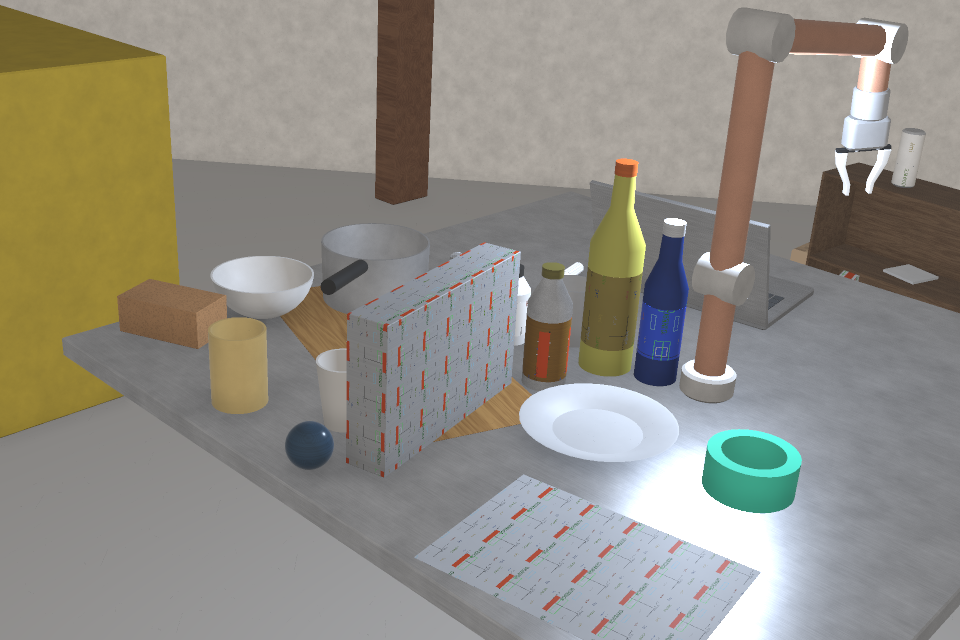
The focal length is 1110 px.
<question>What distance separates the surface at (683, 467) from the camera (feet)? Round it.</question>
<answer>4 ft</answer>
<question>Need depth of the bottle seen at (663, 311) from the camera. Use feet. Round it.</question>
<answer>5 ft</answer>
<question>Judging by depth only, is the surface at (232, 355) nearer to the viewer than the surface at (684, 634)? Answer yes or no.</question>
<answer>No</answer>
